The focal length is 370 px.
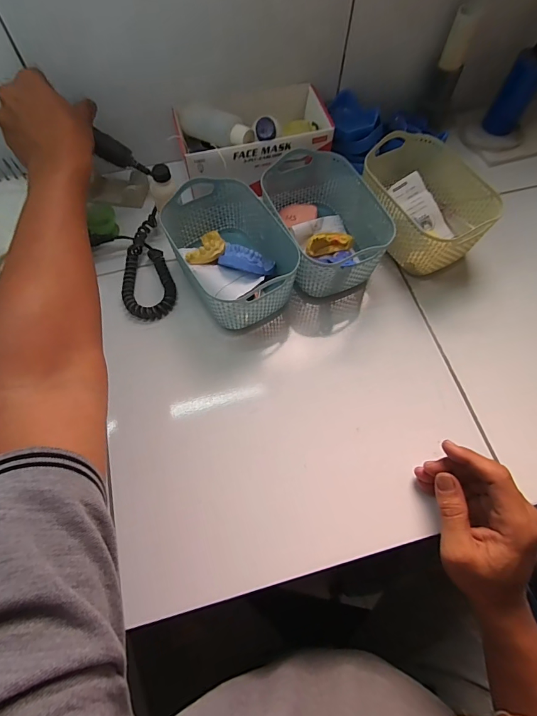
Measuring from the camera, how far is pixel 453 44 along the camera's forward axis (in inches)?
19.98

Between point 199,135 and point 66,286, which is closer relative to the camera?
point 66,286

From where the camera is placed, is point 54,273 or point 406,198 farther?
point 406,198

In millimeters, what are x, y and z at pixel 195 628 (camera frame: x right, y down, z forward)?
(-109, 401, 545)

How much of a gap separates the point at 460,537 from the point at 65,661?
304 millimetres

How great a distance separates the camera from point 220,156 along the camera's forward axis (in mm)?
468

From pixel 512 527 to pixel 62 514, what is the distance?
0.335 meters

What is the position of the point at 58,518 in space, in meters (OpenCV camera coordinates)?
(-0.114, 0.087, 0.198)

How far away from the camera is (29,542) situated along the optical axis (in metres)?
0.180

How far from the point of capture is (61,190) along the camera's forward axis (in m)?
0.331

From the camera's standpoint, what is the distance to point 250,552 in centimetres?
42.6

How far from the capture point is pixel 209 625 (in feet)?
1.815

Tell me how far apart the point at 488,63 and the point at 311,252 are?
1.701 ft

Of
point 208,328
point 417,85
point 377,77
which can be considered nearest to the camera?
point 208,328

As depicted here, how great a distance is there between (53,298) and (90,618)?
0.692ft

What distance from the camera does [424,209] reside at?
20.01 inches

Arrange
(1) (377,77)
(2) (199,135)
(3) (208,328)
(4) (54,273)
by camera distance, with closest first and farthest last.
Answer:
(4) (54,273) → (3) (208,328) → (2) (199,135) → (1) (377,77)

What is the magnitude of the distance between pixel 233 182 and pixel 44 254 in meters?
0.249

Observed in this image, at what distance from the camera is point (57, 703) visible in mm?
153

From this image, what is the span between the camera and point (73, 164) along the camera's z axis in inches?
13.86

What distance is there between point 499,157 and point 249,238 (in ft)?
1.419

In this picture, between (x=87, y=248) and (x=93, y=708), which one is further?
(x=87, y=248)

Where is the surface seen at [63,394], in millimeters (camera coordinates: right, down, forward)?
(-141, 25, 251)
